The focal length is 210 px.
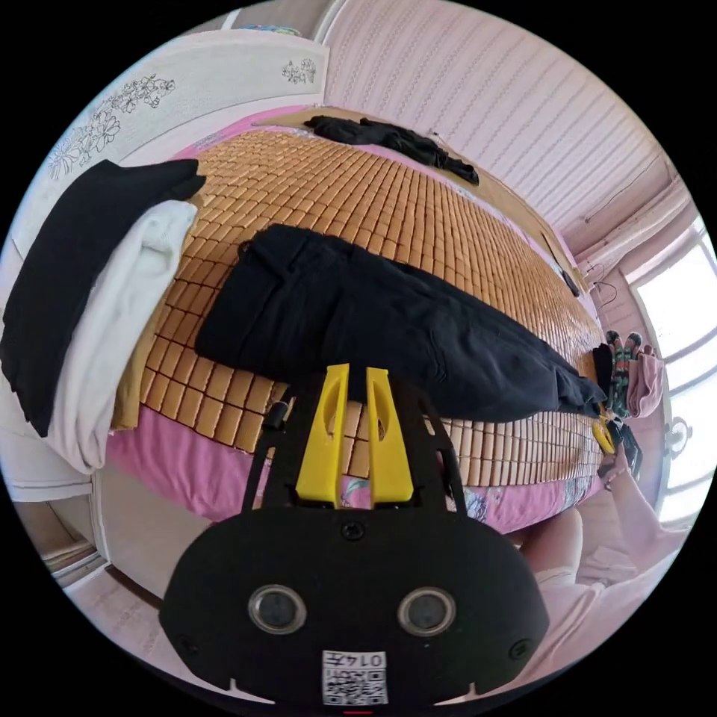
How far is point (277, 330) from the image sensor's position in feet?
0.633

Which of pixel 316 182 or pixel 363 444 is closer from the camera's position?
pixel 363 444

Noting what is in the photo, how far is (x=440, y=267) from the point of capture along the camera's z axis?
33.9cm

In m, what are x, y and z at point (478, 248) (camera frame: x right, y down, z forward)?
(0.285, -0.288, 0.419)

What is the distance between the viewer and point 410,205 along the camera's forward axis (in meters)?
0.388

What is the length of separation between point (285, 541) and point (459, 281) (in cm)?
41.5

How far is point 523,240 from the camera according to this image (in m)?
0.593

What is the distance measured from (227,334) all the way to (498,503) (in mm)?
427

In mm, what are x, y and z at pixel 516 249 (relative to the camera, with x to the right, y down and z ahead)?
(510, -383, 515)

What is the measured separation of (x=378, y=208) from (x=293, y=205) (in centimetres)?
16.4

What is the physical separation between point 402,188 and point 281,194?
1.012 ft

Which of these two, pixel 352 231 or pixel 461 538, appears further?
pixel 352 231

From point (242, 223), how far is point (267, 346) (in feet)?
0.770

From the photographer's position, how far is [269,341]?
0.191 meters

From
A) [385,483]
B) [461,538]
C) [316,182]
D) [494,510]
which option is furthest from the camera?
[316,182]

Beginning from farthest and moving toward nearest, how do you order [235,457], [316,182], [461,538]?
1. [316,182]
2. [235,457]
3. [461,538]

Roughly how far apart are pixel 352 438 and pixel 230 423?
0.421 ft

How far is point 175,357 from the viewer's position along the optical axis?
0.180m

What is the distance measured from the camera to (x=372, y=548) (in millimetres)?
41

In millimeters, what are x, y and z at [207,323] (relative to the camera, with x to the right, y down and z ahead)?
(-157, -44, 178)

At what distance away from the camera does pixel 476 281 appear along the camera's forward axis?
1.199 ft

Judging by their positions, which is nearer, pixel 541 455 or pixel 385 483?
pixel 385 483

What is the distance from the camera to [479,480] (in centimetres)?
24.2
